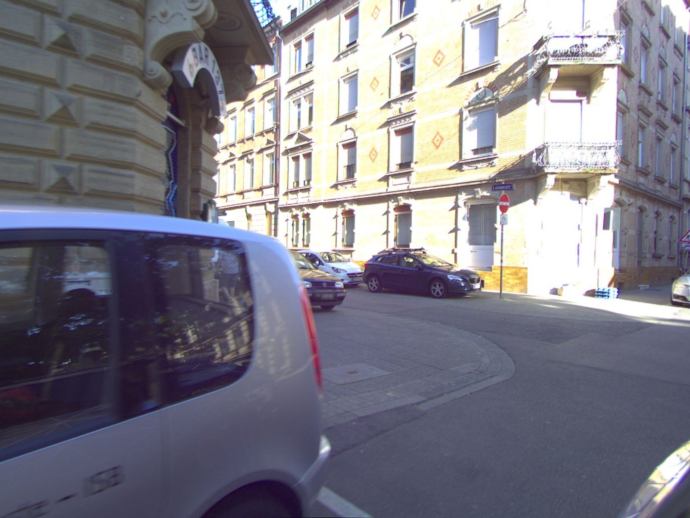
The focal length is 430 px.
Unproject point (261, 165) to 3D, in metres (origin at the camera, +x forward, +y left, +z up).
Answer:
(28.44, 5.65, 6.06)

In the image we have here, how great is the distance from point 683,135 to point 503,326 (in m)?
21.9

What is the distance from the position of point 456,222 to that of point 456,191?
122 cm

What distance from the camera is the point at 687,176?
2353 cm

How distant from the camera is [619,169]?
16.3 meters

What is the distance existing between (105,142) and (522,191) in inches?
583

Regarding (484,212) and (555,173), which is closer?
(555,173)

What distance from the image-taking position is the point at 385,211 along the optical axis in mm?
20284

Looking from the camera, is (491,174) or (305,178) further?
(305,178)

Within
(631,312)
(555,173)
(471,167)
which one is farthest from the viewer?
(471,167)

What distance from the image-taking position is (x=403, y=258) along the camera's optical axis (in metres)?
15.1

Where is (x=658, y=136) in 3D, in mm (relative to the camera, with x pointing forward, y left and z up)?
(19887, -14090, 5310)

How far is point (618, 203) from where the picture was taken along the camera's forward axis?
55.3ft

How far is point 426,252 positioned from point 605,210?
642 cm

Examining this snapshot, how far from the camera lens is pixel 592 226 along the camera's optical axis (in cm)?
1518

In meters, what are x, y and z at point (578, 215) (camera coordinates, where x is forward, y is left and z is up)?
(15.19, -8.07, 1.47)

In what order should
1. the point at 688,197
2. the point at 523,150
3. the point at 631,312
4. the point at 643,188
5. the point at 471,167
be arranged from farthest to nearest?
the point at 688,197
the point at 643,188
the point at 471,167
the point at 523,150
the point at 631,312

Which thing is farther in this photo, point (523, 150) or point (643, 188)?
point (643, 188)

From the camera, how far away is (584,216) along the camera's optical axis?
15198 mm

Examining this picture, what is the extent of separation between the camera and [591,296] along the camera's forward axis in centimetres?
1430

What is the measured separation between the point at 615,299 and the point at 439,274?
5333 mm

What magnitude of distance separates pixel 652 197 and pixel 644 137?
8.17ft

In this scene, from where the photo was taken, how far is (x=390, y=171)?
19822mm
